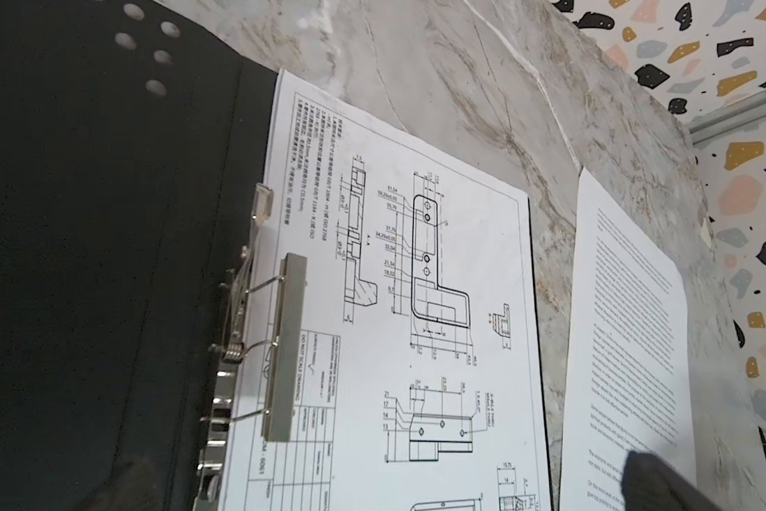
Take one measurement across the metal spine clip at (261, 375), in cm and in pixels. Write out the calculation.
Actual size ≈ 3.3 cm
Endpoints: (213, 369), (294, 380)
Size in the image = √((294 - 213)² + (380 - 369)²) = 82 px
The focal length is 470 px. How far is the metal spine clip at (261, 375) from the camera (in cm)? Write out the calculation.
Depth = focal length · actual size / size in the image = 470 · 3.3 / 82 = 18.9 cm
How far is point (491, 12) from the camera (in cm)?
41.8
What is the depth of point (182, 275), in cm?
18.7
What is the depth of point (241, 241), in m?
0.208
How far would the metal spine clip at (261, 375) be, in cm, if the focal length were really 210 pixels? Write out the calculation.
Depth = focal length · actual size / size in the image = 210 · 3.3 / 82 = 8.5 cm
